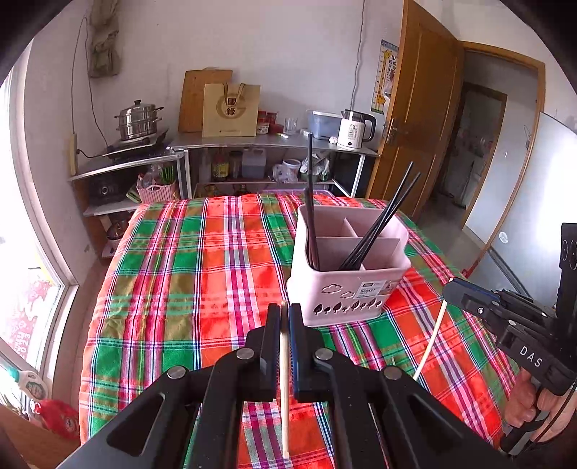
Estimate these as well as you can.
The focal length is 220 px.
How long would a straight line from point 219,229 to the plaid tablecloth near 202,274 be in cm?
12.9 cm.
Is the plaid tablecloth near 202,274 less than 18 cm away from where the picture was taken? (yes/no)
No.
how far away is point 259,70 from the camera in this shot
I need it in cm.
108.6 cm.
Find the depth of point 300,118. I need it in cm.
136.8 cm.
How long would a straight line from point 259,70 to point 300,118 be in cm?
46.0 cm.
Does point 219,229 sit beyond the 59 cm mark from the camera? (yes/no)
No.
